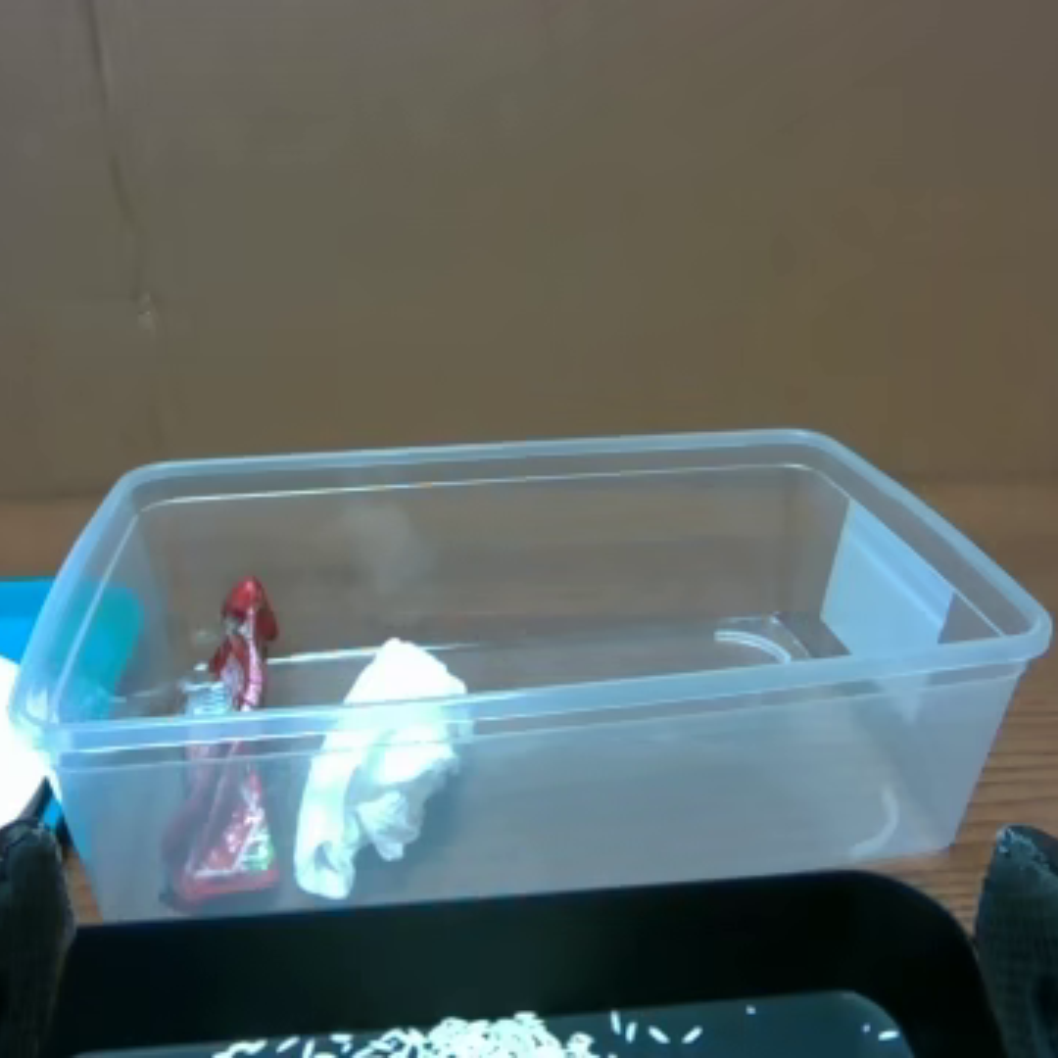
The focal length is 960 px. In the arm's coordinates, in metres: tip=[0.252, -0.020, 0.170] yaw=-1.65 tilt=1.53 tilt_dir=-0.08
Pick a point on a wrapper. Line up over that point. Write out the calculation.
Wrapper: at (227, 771)
Where the gripper would land: below the picture
Error right in the picture ≈ -0.082 m
Error up in the picture ≈ 0.141 m
Picture right, in the arm's axes = (cos(yaw), sin(yaw)) = (cos(-1.65), sin(-1.65)) = (-0.079, -0.997)
Picture up, in the arm's axes = (-sin(yaw), cos(yaw)) = (0.997, -0.079)
Move = error right × picture right + error up × picture up = -0.082 × (-0.079, -0.997) + 0.141 × (0.997, -0.079) = (0.147, 0.071) m
Target = tip + move = (0.252, -0.020) + (0.147, 0.071) = (0.399, 0.051) m
Length of the move = √(0.147² + 0.071²) = 0.163 m
Lined up already (within 0.02 m)? 0.163 ≥ 0.02, so no
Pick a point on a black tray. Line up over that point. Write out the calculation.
Black tray: at (556, 941)
Where the gripper would land: below the picture
Error right in the picture ≈ 0.012 m
Error up in the picture ≈ 0.121 m
Picture right, in the arm's axes = (cos(yaw), sin(yaw)) = (cos(-1.65), sin(-1.65)) = (-0.079, -0.997)
Picture up, in the arm's axes = (-sin(yaw), cos(yaw)) = (0.997, -0.079)
Move = error right × picture right + error up × picture up = 0.012 × (-0.079, -0.997) + 0.121 × (0.997, -0.079) = (0.120, -0.022) m
Target = tip + move = (0.252, -0.020) + (0.120, -0.022) = (0.372, -0.042) m
Length of the move = √(0.120² + (-0.022)²) = 0.122 m
Lined up already (within 0.02 m)? 0.122 ≥ 0.02, so no
